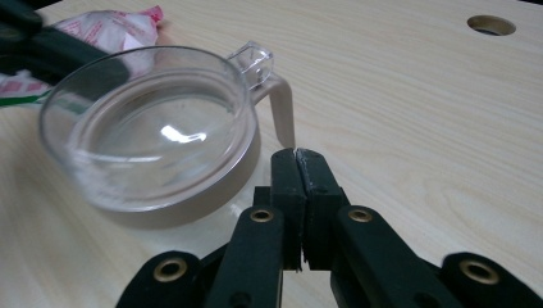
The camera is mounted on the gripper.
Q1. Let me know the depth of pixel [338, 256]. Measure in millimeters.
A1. 74 millimeters

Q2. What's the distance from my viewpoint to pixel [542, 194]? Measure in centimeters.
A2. 19 centimeters

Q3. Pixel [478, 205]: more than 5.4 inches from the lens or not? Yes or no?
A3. yes

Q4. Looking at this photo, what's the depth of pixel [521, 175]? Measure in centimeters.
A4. 20 centimeters

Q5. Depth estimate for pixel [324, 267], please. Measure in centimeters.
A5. 8 centimeters

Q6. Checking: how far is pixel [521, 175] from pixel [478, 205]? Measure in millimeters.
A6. 47 millimeters

